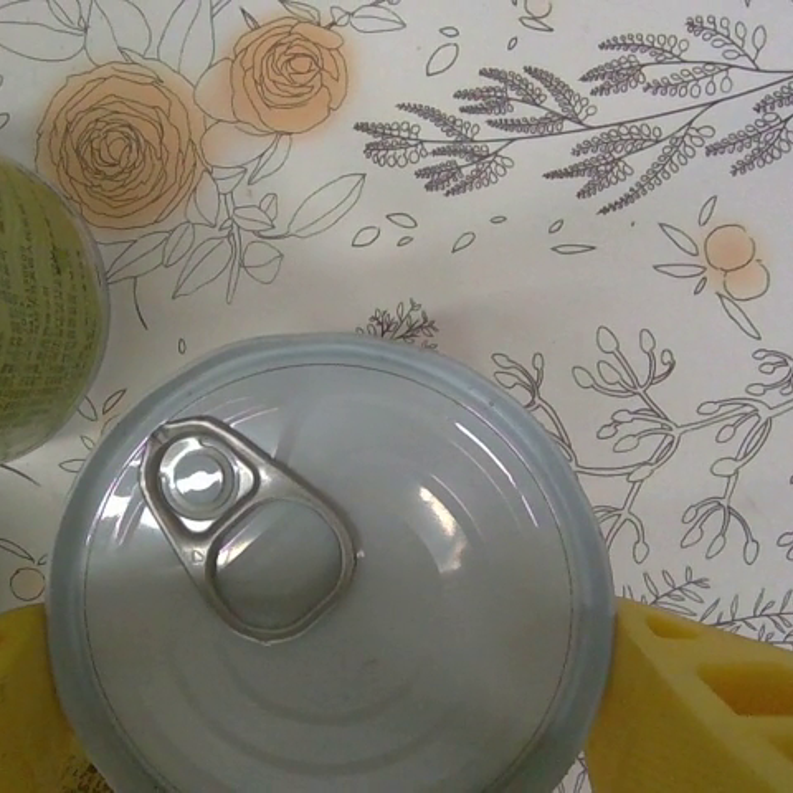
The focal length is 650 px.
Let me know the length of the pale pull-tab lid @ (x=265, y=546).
Estimated 0.033 meters.

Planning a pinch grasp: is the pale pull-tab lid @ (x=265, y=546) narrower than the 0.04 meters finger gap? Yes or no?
Yes.

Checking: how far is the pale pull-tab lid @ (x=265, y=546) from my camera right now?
0.086 meters from the camera.

